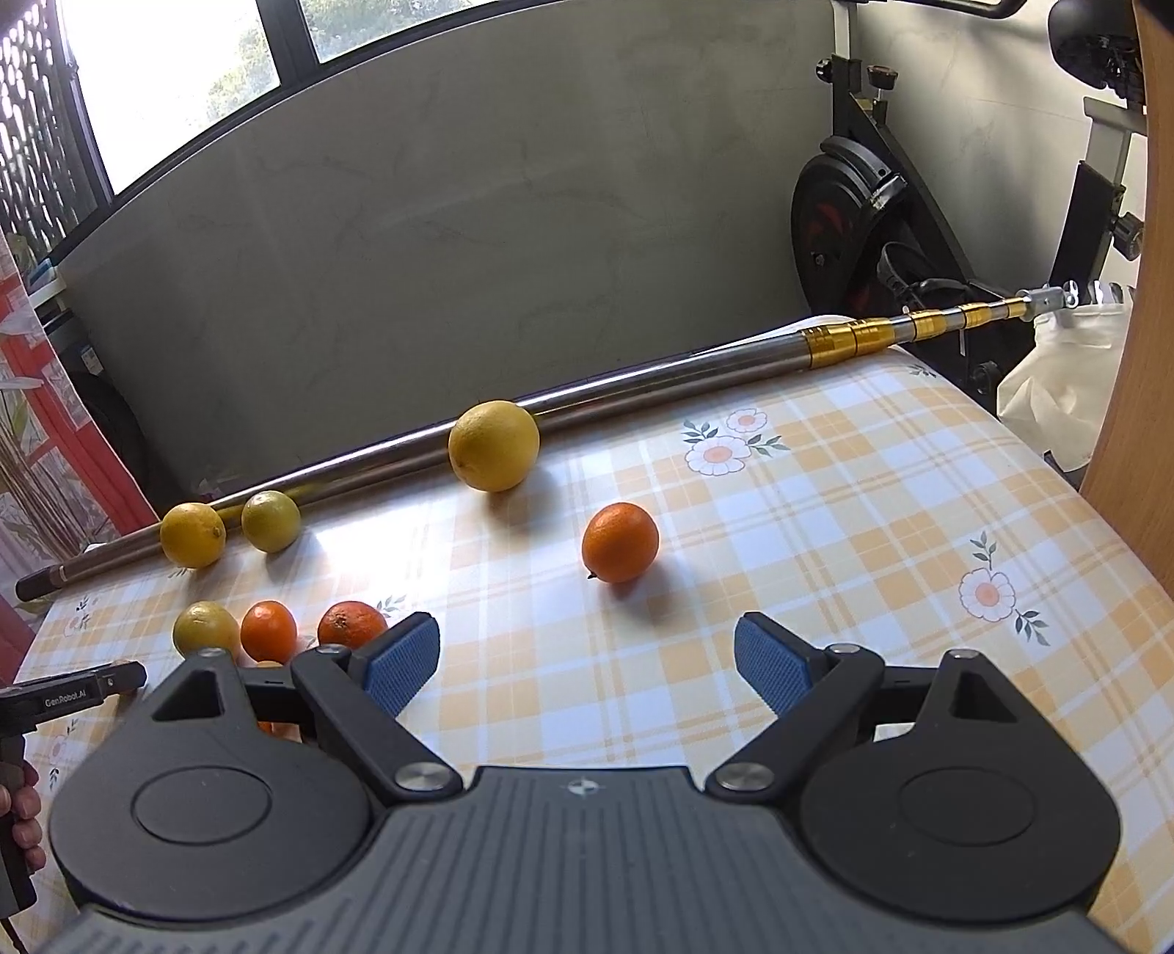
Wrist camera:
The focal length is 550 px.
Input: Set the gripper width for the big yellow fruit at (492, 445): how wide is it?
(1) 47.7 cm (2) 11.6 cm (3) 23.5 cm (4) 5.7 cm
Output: 4
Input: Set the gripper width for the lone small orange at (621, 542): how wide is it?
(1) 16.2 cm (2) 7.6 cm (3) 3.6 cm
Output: 3
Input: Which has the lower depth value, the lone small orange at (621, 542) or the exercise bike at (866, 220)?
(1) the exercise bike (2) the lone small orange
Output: 2
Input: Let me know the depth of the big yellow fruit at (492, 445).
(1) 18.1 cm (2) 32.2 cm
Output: 2
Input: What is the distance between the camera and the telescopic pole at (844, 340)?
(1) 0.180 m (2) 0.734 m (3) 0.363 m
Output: 3
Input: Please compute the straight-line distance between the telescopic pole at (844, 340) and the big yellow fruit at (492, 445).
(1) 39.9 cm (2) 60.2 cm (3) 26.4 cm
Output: 3
